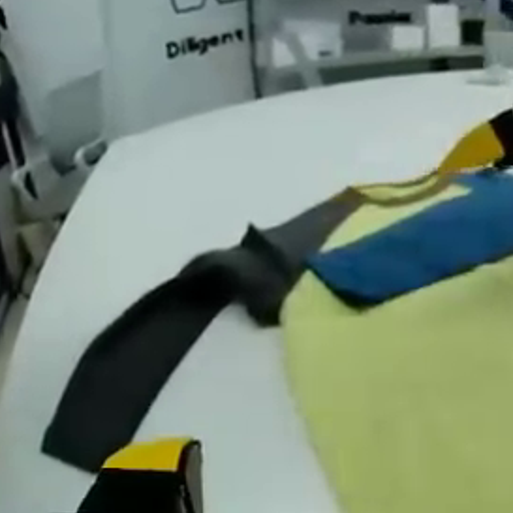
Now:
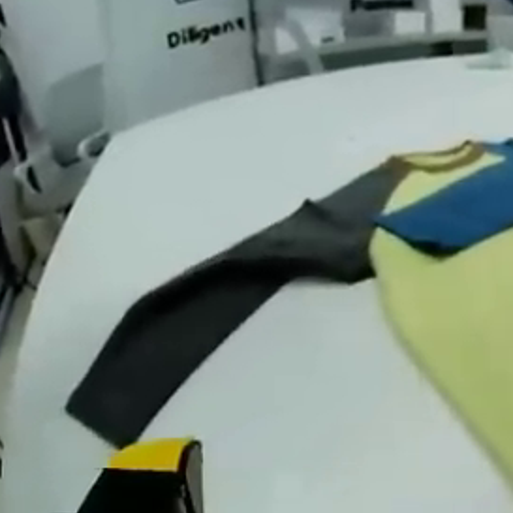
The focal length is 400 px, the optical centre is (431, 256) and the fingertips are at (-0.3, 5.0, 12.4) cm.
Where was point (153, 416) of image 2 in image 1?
[132, 430]
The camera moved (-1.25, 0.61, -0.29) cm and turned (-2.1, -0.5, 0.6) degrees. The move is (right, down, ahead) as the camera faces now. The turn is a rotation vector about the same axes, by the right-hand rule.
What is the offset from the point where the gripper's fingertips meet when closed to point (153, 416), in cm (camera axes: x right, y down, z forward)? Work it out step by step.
Same point in image 1: (132, 430)
Lens distortion: too large to triangulate
Estimated depth ≈ 20.6 cm
Right of the camera ≈ -18.9 cm
Down from the camera ≈ 10.8 cm
From the fingertips = (right, down, depth) - fingertips = (-18.9, 10.8, 20.6) - (-0.3, 5.0, 12.4) = (-18.6, 5.8, 8.2) cm
Between the fingers? no
